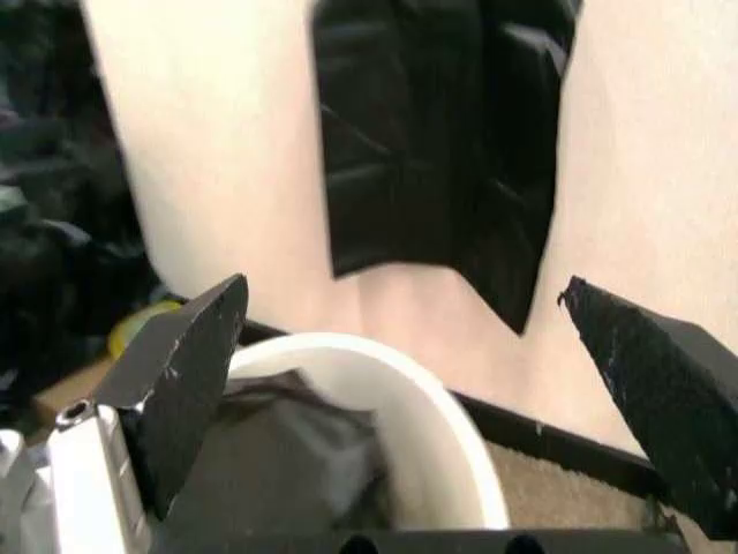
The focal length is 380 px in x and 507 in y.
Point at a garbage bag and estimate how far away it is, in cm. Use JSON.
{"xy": [439, 91], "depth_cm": 40.4}
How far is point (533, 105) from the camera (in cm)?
34.0
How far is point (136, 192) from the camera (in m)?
0.71
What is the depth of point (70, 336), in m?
0.67
